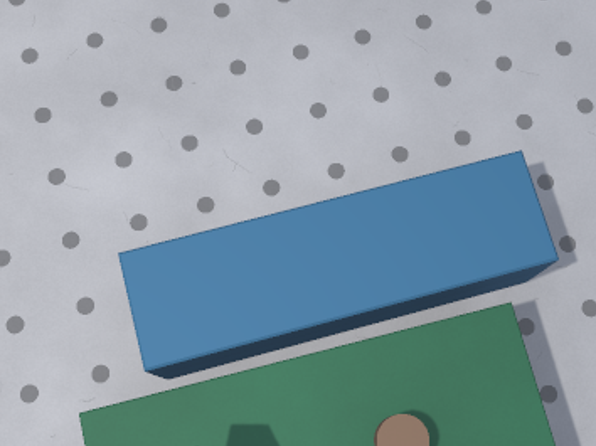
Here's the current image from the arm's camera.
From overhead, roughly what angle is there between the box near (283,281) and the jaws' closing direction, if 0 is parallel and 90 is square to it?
16 degrees
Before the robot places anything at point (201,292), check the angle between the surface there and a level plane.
0 degrees
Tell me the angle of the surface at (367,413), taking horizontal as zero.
0 degrees
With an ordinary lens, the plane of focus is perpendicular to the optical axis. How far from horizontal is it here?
15 degrees
